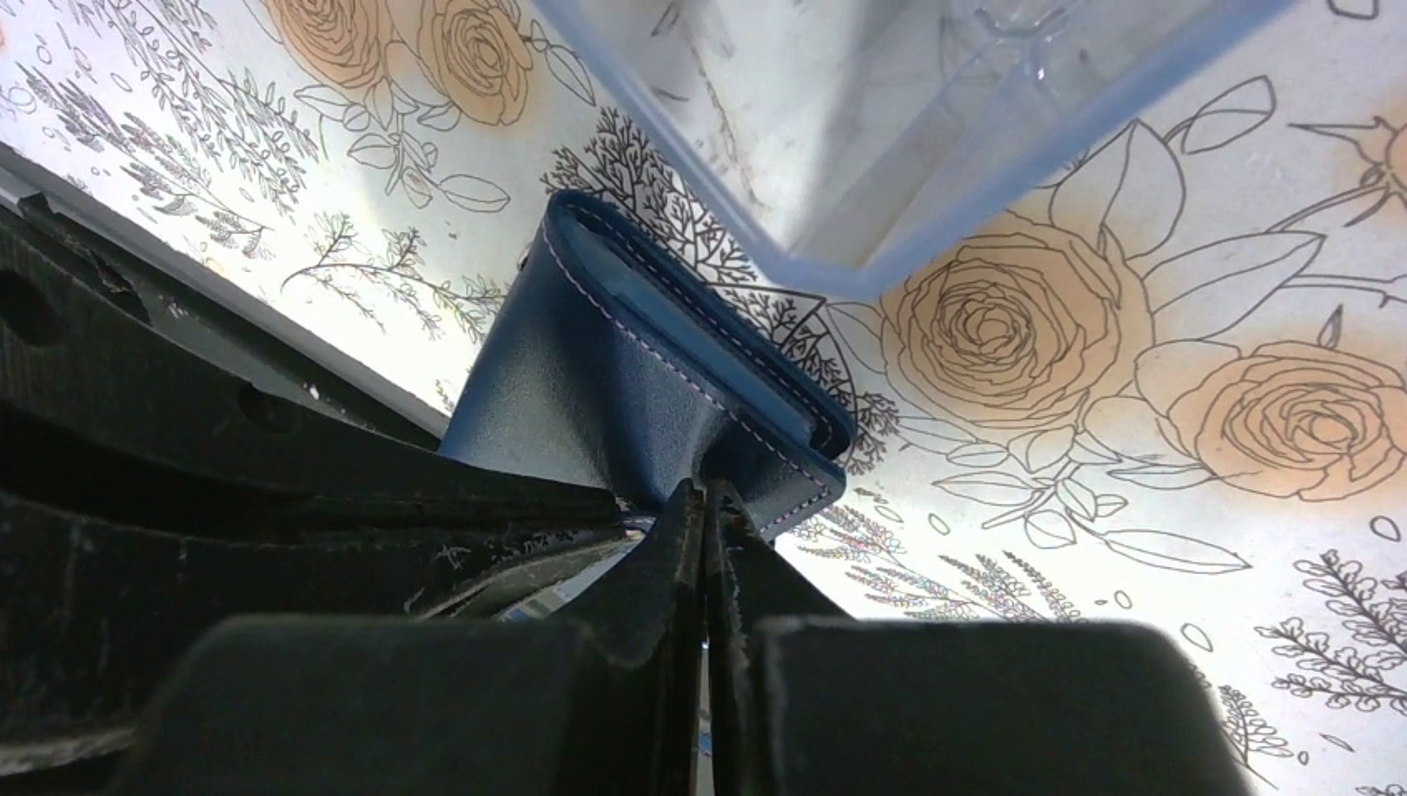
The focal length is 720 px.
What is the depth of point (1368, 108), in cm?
7.6
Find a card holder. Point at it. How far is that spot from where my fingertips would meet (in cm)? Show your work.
Where the fingertips would meet: pixel (706, 494), depth ~ 14.9 cm
Card holder: pixel (632, 393), depth ~ 14.1 cm
Forward = object depth - fingertip depth = 14.1 - 14.9 = -0.8 cm
Right of the fingertips ~ -1.4 cm
Down from the fingertips ~ -2.1 cm
Distance = sqrt(forward**2 + right**2 + down**2) = sqrt((-0.8)**2 + (-1.4)**2 + (-2.1)**2) = 2.6 cm
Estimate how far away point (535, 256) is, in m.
0.135
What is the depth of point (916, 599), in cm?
15.9
